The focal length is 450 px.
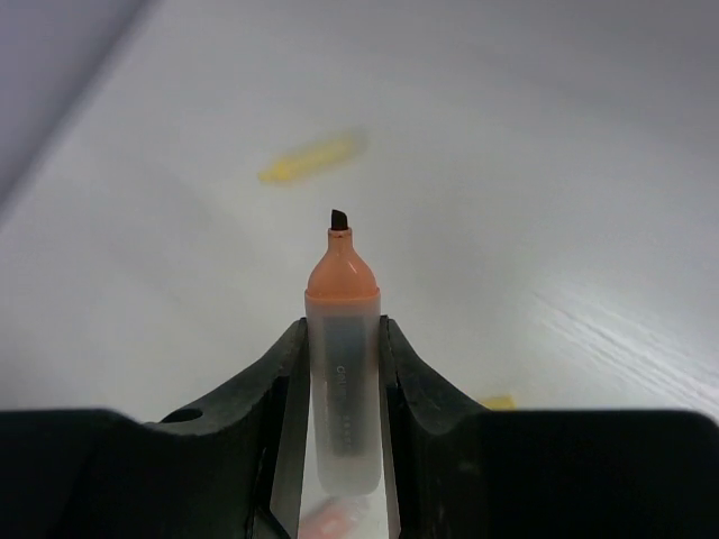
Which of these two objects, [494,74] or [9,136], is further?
[9,136]

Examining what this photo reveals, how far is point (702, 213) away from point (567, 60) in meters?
0.16

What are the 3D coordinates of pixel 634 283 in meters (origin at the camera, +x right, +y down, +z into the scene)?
(0.195, 0.008, 0.315)

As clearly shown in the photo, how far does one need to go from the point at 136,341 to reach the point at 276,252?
150mm

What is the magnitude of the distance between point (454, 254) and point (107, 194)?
1.110 ft

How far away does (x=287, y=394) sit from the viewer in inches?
3.59

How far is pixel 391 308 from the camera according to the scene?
1.144 feet

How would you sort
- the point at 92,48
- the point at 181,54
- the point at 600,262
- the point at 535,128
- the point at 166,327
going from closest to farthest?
the point at 600,262
the point at 535,128
the point at 166,327
the point at 181,54
the point at 92,48

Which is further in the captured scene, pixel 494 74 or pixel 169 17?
pixel 169 17

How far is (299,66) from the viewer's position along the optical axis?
0.41m

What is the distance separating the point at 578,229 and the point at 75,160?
18.80 inches

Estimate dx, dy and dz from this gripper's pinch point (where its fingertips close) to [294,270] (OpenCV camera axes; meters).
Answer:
(-0.051, -0.021, 0.223)

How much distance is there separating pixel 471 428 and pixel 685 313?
34.2 cm

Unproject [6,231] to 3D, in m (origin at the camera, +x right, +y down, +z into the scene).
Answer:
(-0.366, -0.042, 0.451)

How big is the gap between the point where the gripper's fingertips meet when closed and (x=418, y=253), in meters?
0.21

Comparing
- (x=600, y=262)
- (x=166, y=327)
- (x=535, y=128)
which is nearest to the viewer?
(x=600, y=262)

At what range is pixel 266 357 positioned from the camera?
0.357ft

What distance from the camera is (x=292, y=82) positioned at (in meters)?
0.41

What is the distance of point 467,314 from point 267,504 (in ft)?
0.91

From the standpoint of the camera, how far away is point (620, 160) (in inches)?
13.17

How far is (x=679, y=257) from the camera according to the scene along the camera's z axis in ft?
1.02

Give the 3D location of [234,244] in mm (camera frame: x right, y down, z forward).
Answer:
(-112, -25, 390)

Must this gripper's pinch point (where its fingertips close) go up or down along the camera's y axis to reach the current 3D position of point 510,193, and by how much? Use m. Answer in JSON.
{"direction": "up", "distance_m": 0.081}

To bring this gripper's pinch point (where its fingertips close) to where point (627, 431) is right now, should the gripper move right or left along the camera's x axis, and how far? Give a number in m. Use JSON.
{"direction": "right", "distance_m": 0.025}

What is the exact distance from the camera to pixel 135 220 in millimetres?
418

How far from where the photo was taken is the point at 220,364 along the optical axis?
1.211ft

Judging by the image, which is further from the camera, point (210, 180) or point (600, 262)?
point (210, 180)
